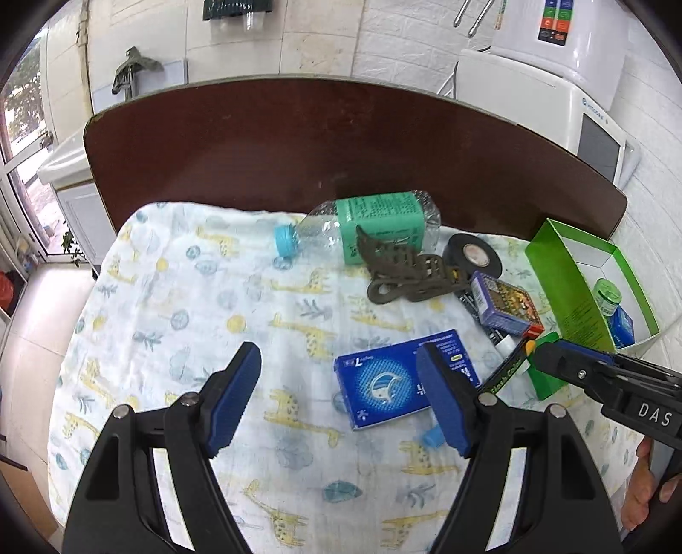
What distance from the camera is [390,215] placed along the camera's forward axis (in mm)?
216

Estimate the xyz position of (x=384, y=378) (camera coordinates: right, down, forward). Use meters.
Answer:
(0.028, 0.069, 0.175)

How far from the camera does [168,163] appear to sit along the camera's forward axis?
0.677 feet

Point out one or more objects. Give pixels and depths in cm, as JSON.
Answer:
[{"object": "giraffe-print cloth", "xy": [179, 298], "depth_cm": 21.1}, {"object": "plastic bottle", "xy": [362, 226], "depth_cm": 21.6}, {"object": "blue carton", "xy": [384, 383], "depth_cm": 17.2}]

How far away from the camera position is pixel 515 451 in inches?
6.05

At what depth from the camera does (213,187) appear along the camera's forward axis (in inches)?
9.33

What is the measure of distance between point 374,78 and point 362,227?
1.989ft

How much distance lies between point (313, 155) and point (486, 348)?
0.244 meters

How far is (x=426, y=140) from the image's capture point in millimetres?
215

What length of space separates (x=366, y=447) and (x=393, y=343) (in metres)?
0.089

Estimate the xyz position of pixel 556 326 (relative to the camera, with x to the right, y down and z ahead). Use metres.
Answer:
(0.267, 0.057, 0.246)

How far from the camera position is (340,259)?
0.265m

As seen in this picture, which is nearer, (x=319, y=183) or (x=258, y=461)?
(x=258, y=461)

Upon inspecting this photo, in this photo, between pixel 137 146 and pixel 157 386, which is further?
pixel 137 146

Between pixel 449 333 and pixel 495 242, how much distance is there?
0.175 metres

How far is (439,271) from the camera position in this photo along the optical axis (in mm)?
222

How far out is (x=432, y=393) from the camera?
3.36 inches

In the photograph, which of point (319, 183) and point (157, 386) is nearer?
point (157, 386)
